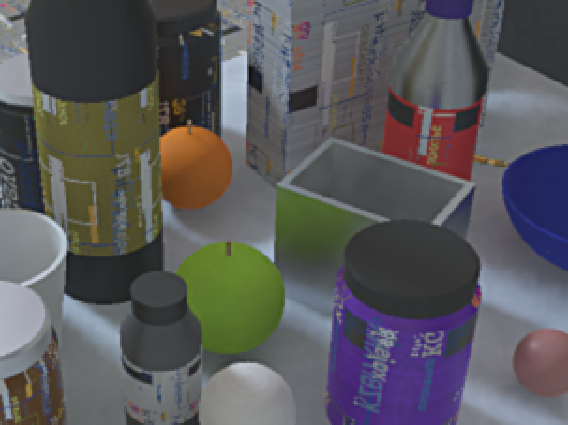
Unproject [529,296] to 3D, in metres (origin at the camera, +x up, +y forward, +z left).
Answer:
(-0.055, 0.728, -0.160)

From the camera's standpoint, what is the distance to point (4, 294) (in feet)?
1.794

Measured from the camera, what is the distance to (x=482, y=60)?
28.56 inches

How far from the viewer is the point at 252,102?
81.0cm

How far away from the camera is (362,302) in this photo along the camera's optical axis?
553 millimetres

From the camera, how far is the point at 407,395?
1.874 feet

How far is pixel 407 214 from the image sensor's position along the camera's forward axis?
713 millimetres

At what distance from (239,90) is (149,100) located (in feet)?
1.014

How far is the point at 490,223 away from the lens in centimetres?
79.4

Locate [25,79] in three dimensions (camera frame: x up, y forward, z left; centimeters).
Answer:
(8.9, 72.0, 17.3)

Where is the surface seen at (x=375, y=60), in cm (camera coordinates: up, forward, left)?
(10.9, 79.5, -6.5)

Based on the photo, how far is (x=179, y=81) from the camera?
2.598 ft

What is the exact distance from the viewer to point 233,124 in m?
0.896
